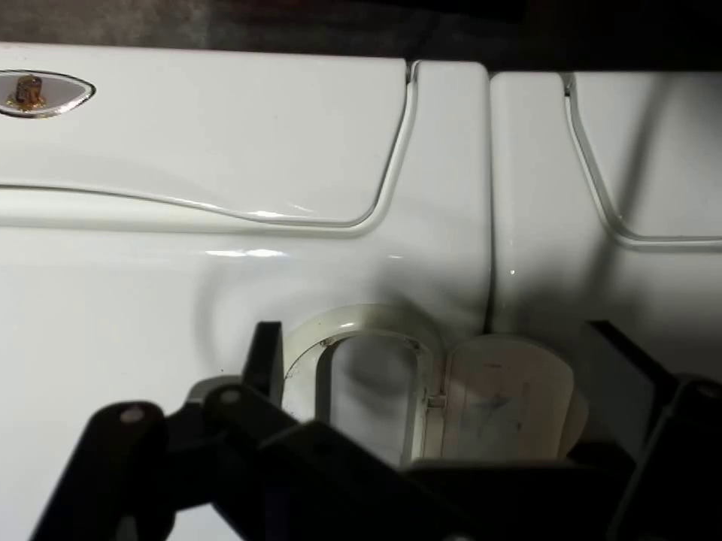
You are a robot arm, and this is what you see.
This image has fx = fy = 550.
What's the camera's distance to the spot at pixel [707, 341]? Around 44.1 cm.
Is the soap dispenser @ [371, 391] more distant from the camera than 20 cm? Yes.
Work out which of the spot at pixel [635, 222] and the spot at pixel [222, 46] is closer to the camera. The spot at pixel [635, 222].
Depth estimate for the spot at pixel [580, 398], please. Around 42.6 cm.
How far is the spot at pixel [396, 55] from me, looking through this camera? Around 129.5 cm.
